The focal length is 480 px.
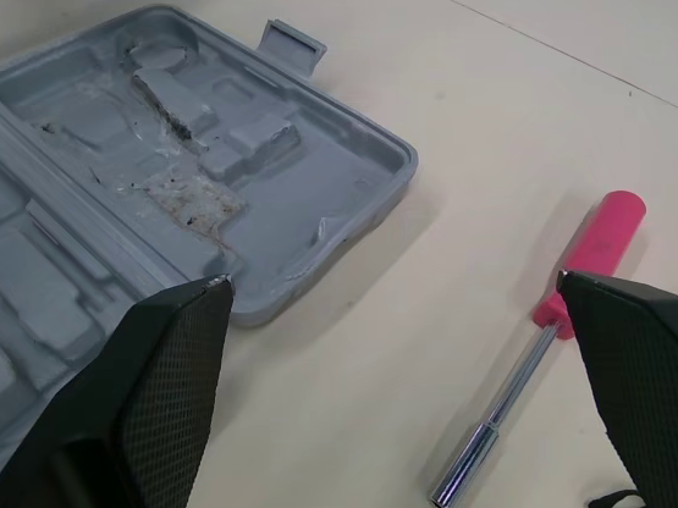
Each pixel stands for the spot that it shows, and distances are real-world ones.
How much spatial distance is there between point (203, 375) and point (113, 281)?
4.87 inches

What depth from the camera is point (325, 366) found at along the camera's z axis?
19.0cm

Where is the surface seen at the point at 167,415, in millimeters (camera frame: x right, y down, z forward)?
(-24, 23, 70)

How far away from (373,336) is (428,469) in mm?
54

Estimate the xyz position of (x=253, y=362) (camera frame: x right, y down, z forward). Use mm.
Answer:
(-33, 42, 189)

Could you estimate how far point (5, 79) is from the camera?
0.250 metres

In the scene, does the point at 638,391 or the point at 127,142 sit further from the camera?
the point at 127,142

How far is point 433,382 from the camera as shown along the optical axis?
0.192 metres

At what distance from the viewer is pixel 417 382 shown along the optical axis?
0.627ft

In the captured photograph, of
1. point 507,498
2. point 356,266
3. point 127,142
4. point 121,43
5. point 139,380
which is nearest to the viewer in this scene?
point 139,380

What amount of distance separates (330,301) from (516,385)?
8.2 centimetres

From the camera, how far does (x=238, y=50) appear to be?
0.896ft

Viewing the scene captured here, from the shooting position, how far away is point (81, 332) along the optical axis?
175 millimetres

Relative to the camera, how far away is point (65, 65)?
0.876 ft

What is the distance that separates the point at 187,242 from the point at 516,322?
0.475ft

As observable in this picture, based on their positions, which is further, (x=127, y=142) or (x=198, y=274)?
(x=127, y=142)

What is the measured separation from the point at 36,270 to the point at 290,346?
0.103 m

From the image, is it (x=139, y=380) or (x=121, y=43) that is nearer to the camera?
(x=139, y=380)

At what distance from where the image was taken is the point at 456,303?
0.212 metres

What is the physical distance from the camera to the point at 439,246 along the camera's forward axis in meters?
0.227

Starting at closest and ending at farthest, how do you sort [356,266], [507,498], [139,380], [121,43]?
1. [139,380]
2. [507,498]
3. [356,266]
4. [121,43]

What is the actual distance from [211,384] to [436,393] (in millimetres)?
122

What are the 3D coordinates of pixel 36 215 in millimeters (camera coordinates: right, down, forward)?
(-128, -16, 205)
